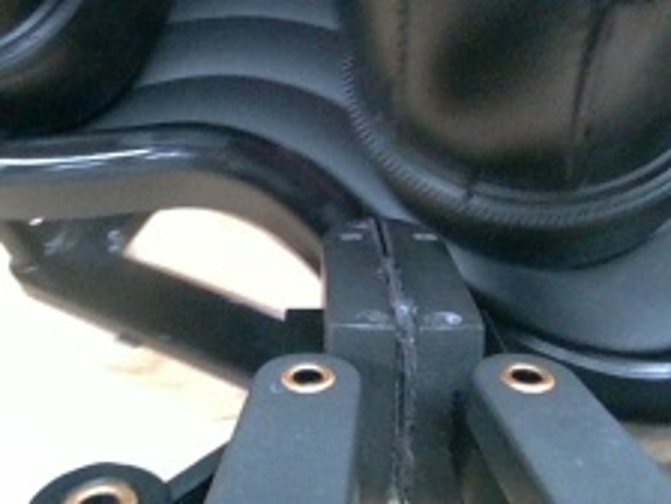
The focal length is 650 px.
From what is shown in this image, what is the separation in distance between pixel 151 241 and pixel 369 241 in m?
0.199

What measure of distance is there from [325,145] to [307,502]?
0.386 ft

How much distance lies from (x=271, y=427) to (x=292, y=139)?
4.39 inches

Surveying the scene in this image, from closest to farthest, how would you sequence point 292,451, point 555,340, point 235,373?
point 292,451, point 555,340, point 235,373

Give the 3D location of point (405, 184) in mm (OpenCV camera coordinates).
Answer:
(15, -14, 138)

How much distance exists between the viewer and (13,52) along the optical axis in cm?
16.1

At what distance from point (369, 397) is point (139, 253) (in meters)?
0.224

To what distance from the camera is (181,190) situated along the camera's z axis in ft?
0.561

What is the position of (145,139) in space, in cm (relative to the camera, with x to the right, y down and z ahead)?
(-5.0, -2.9, 16.9)

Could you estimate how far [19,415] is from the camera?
9.70 inches

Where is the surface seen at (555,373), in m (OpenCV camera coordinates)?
(0.025, 0.014, 0.076)

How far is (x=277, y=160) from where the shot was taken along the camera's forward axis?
0.531 feet

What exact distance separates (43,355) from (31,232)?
0.051 meters

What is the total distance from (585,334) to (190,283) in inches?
6.77

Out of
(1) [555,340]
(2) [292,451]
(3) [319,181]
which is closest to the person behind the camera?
(2) [292,451]

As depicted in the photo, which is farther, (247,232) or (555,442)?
(247,232)

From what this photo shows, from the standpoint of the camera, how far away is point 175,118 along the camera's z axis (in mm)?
179

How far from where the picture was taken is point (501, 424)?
6.7 cm

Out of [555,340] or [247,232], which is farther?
[247,232]

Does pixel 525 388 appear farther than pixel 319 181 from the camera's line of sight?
No

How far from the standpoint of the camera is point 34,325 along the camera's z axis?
271 millimetres

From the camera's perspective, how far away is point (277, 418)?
2.61 inches

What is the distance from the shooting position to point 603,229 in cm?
13.3
